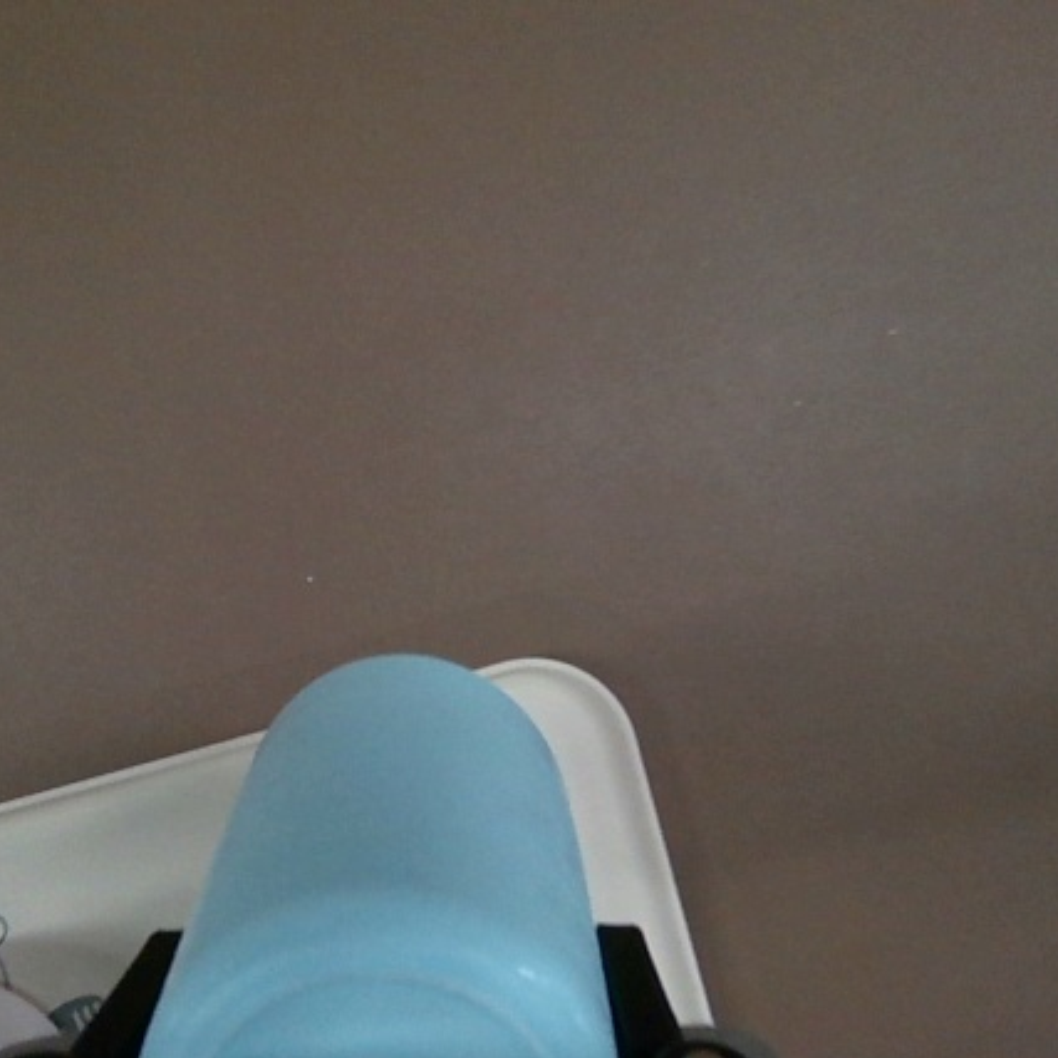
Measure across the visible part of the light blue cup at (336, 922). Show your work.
Real size ≈ 5.8 cm
Edge pixels: (192, 922), (593, 922)
Size in pixels = 593 - 192 = 401 px
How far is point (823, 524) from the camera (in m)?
0.32
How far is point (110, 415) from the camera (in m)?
0.31
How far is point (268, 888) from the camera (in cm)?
13.3
